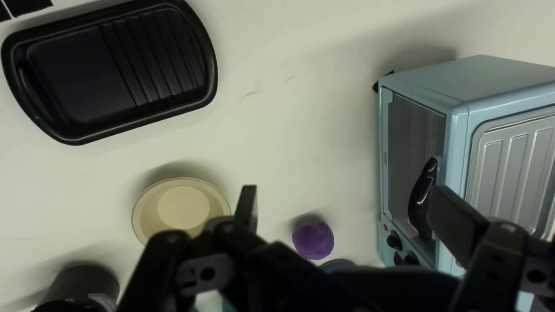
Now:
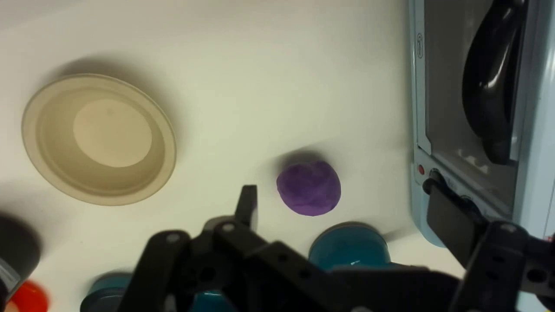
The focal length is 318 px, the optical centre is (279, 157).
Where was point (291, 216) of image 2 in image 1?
hidden
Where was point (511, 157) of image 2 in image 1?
[432, 238]
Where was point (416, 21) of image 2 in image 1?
[382, 144]
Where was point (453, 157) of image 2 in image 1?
[405, 224]
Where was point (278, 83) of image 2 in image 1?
[295, 174]
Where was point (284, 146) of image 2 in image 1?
[297, 211]
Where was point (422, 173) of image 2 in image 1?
[386, 230]
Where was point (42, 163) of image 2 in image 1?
[140, 232]
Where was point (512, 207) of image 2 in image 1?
[434, 262]
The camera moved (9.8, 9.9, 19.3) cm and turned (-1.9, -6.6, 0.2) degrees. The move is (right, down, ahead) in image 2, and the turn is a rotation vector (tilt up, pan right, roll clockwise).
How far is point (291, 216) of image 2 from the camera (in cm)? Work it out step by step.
Match in image 1: hidden, so can't triangulate
Estimated depth ≈ 46.6 cm
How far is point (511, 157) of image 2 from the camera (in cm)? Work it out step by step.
Match in image 1: (432, 238)
Lens distortion: small
Without the rotation = (432, 238) rotated by (1.9, 6.6, -0.2) degrees = (479, 231)
Shift in y = 231 − 157 = 74 px
Pixels from centre = 231 − 157 = 74 px
Depth = (focal length × move down − pixels from centre × move ahead) ÷ shift = (318 × 9.9 − 74 × 19.3) ÷ 74 = (3148.2 − 1428.2) ÷ 74 = 1720 ÷ 74 = 23.2 cm
